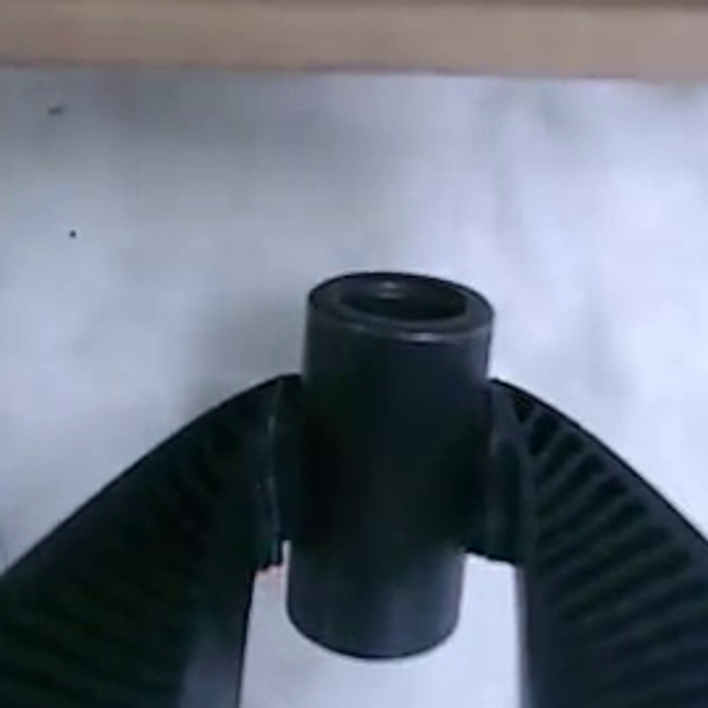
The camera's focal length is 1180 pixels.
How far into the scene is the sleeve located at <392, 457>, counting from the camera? Around 11.8 cm.
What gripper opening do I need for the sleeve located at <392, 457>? It measures about 1.8 cm.
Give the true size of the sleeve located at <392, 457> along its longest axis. Estimated 4.1 cm.
